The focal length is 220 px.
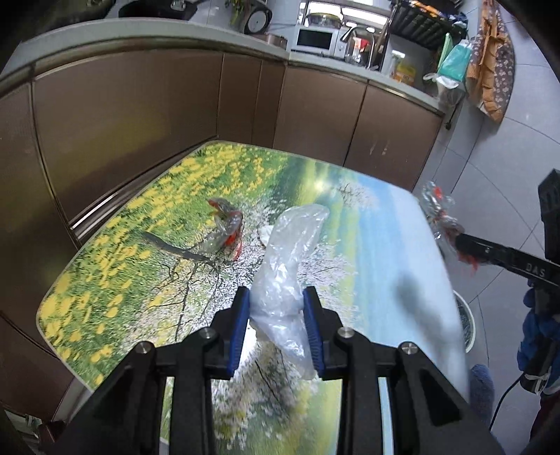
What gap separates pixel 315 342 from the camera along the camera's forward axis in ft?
0.266

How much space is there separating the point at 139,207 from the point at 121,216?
0.036 m

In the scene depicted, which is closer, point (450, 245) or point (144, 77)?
point (450, 245)

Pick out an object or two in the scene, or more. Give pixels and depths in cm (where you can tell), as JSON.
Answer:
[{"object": "landscape-printed table", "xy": [378, 252], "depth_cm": 30.4}, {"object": "clear crumpled plastic bag", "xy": [292, 252]}, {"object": "microwave", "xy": [313, 39]}]

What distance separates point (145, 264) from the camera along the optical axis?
229mm

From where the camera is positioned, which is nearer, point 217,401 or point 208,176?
point 217,401

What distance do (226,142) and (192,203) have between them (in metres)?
0.291

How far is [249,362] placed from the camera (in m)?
0.170

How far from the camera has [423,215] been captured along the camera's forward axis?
421mm

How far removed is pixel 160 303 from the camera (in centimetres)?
19.7

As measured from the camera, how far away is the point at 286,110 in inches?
41.99

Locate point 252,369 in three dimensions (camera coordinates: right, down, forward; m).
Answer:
(-0.022, 0.121, 0.166)

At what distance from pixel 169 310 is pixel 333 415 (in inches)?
7.55

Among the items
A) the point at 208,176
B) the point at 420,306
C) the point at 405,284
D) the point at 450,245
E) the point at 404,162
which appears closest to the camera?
the point at 450,245

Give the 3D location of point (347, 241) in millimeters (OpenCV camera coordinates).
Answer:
(107, 9, 313)

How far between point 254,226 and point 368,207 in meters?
0.233

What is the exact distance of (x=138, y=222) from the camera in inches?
10.93

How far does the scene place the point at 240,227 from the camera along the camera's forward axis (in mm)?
281
